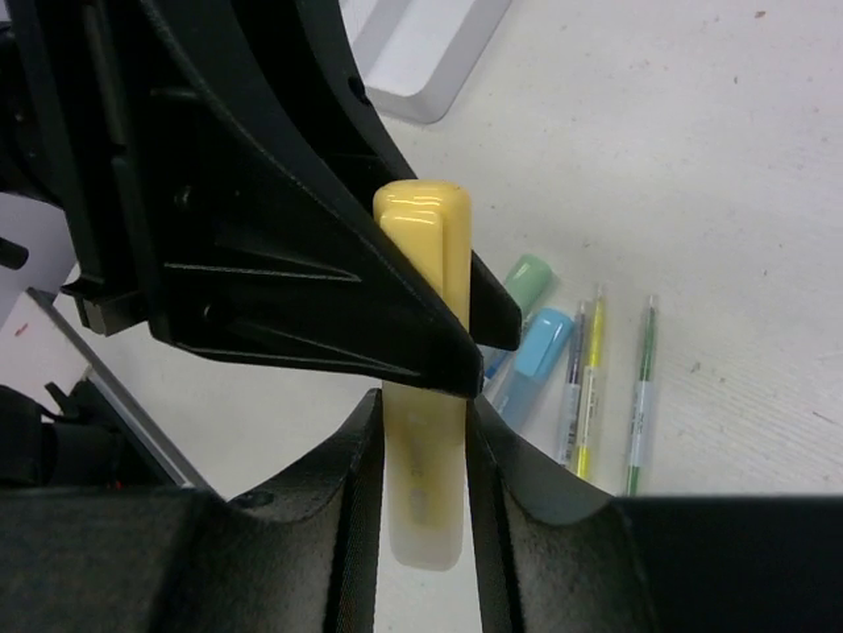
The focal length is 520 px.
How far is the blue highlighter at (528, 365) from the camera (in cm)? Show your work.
True span: about 2.3 cm
Opposite edges: (515, 359), (548, 375)
Span in the image = sqrt((548 - 515)^2 + (375 - 359)^2) = 37 px
Depth = focal length * true span / span in the image = 520 * 2.3 / 37 = 32.3 cm
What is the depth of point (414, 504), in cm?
14.3
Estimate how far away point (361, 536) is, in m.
0.09
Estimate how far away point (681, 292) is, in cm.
30.6
